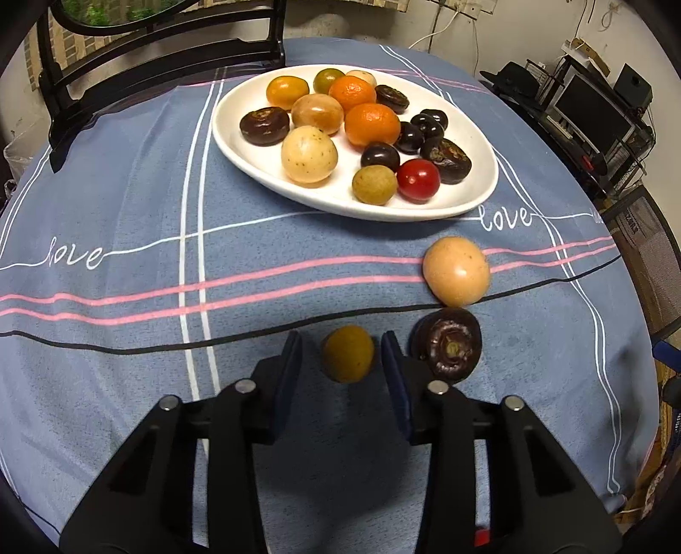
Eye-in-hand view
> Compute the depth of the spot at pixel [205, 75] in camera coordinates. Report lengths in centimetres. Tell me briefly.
26.5 centimetres, roughly.
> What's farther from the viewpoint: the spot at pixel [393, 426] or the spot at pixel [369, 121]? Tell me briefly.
Looks like the spot at pixel [369, 121].
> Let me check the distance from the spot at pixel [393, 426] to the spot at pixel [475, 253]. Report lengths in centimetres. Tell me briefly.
10.9 centimetres
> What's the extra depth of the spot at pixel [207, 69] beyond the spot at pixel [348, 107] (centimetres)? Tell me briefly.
3.8 centimetres, approximately.
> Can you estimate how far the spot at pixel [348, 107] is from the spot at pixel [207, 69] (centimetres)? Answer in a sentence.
The distance is about 22.8 centimetres.
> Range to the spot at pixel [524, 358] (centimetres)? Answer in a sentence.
It's 14.1 centimetres away.
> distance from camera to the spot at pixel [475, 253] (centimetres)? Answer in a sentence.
It's roughly 14.3 centimetres from the lens.
